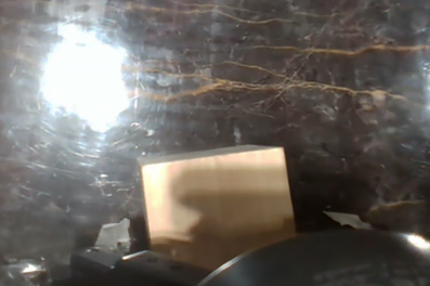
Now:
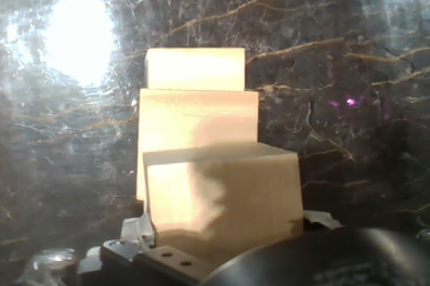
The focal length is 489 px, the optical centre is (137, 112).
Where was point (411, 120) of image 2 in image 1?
out of view
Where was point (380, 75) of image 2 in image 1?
out of view
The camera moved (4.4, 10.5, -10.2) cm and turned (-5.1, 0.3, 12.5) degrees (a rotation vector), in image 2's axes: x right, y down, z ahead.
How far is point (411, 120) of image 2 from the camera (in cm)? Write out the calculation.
Match in image 1: out of view, so can't triangulate
Estimated depth ≈ 36.2 cm
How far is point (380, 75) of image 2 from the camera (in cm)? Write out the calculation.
Match in image 1: out of view, so can't triangulate
Estimated depth ≈ 36.1 cm
